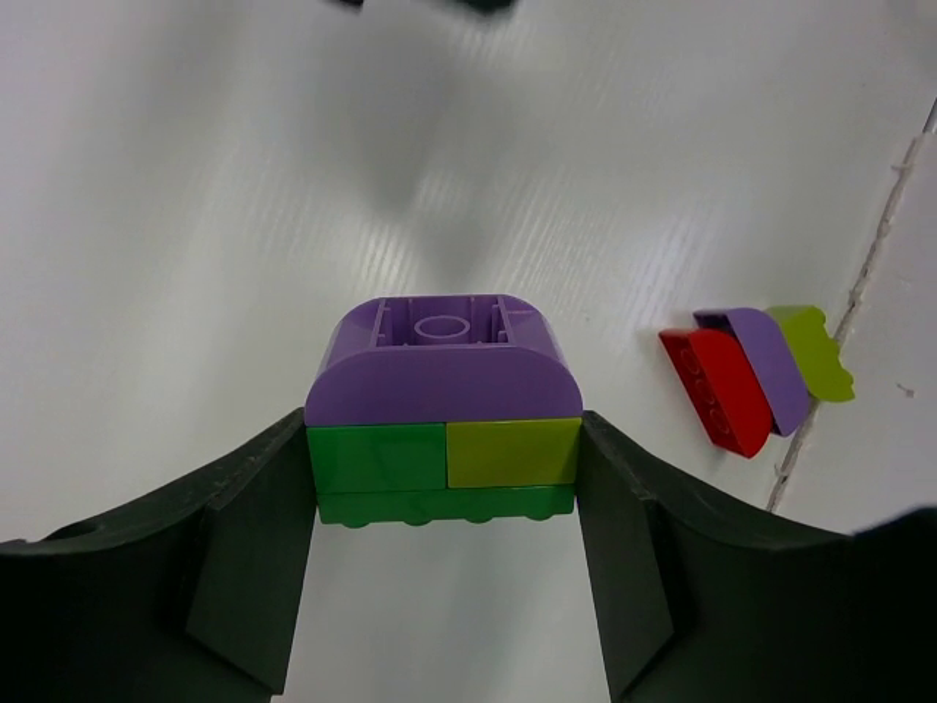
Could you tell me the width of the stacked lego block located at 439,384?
62 mm.
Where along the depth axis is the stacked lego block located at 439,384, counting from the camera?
125 mm.
